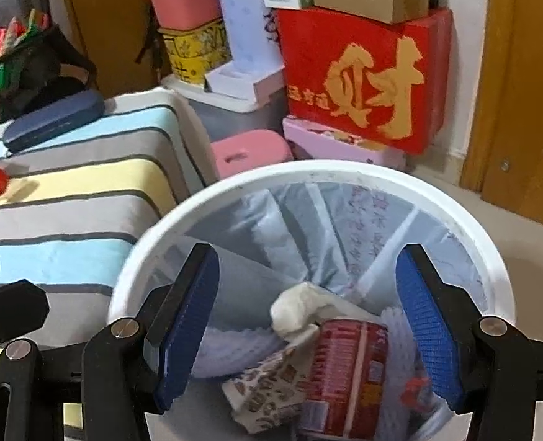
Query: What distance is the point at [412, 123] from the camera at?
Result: about 30.1 inches
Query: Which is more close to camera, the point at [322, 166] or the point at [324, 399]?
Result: the point at [324, 399]
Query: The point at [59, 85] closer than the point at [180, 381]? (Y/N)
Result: N
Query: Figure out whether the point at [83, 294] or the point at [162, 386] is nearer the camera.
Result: the point at [162, 386]
